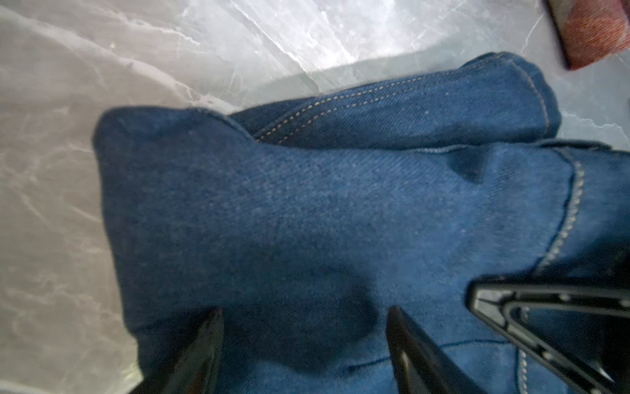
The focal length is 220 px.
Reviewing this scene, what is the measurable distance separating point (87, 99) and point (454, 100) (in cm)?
17.3

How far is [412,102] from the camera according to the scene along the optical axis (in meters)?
0.115

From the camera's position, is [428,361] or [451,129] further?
[451,129]

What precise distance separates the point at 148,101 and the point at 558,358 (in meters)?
0.210

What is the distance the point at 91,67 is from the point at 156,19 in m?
0.035

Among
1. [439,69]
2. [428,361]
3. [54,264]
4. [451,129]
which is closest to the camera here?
[428,361]

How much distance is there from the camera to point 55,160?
90mm

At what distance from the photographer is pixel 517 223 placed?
0.099 m

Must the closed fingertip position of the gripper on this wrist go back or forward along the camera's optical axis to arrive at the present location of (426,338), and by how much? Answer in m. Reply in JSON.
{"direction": "back", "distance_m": 0.020}

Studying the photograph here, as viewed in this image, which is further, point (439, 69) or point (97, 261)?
point (439, 69)

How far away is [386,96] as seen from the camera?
0.378 ft

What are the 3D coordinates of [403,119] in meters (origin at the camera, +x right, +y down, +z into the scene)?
(0.049, -0.035, 0.113)

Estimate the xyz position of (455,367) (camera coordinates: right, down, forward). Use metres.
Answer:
(0.043, 0.047, 0.063)

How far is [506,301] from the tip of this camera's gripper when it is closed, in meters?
0.096

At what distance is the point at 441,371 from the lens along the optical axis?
6.2 centimetres

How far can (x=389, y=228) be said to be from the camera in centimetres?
9.4

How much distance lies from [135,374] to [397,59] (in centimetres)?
20.9

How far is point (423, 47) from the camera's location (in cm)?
15.0

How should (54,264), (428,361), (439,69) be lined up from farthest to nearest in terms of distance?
(439,69), (54,264), (428,361)

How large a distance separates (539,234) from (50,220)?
0.210 m

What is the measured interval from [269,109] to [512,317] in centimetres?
14.9

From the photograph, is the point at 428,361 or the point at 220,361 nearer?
the point at 428,361

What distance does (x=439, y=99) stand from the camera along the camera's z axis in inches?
4.56

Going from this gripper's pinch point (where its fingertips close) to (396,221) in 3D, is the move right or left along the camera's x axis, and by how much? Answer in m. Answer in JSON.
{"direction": "right", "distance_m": 0.039}

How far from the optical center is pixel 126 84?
99 millimetres

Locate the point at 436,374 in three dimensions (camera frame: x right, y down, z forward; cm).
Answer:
(3.7, 4.8, 6.3)

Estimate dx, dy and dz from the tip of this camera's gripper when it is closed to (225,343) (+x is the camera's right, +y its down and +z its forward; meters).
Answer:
(-0.035, 0.010, 0.002)
